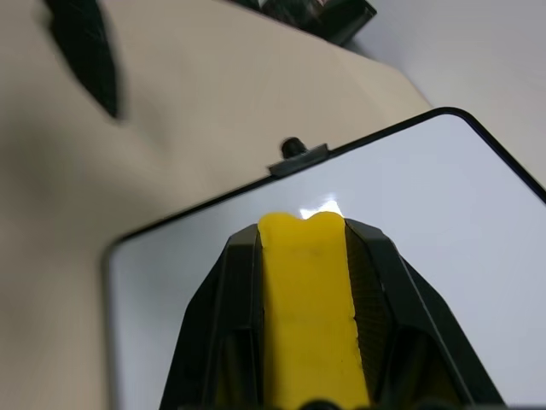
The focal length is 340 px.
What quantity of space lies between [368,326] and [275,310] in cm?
2.3

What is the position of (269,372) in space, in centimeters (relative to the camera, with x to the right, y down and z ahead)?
(0.0, 3.8, 7.6)

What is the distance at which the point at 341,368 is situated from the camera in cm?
7.6

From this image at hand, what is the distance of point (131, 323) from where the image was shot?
0.140 meters

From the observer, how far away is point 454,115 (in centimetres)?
15.3

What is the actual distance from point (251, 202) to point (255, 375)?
97mm

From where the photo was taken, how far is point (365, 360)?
0.246 feet

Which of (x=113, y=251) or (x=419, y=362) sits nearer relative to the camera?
(x=419, y=362)

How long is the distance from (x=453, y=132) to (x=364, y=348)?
4.58 inches

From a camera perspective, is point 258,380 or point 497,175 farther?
point 497,175

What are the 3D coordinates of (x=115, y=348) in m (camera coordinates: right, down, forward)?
(-0.063, 0.059, 0.137)

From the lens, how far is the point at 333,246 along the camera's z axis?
94 mm

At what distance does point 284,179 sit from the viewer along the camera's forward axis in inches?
6.31

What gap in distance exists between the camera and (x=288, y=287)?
87 mm

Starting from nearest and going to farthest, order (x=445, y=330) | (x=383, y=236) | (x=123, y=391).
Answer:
1. (x=445, y=330)
2. (x=383, y=236)
3. (x=123, y=391)

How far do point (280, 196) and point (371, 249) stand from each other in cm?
8.1

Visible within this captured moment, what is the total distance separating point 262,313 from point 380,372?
0.027m

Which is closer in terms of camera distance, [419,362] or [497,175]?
[419,362]

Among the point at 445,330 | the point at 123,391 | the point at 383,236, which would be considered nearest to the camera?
the point at 445,330

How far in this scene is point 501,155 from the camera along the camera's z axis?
0.139 m

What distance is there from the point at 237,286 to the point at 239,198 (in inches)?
3.53

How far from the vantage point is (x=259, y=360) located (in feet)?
0.223

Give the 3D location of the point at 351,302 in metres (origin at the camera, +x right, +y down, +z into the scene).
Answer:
(0.021, 0.025, 0.085)
